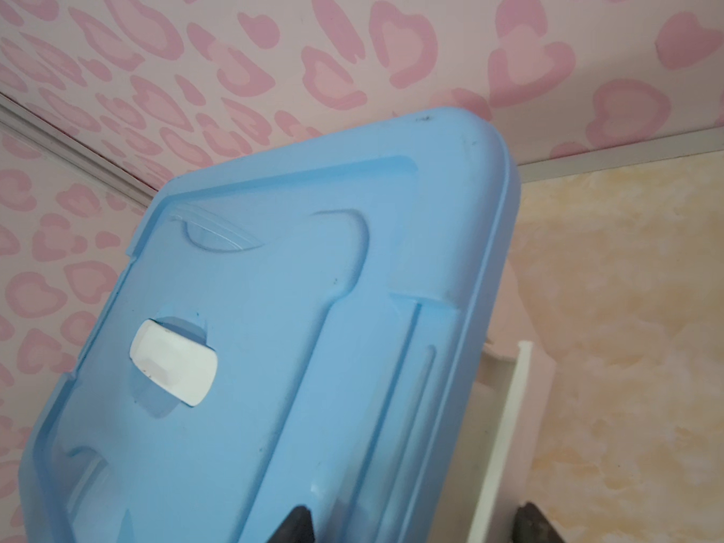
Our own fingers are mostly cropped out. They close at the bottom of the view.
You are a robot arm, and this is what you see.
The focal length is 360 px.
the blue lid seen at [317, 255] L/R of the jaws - Left.
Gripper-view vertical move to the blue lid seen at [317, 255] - Up.
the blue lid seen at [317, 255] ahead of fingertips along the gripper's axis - 8 centimeters.
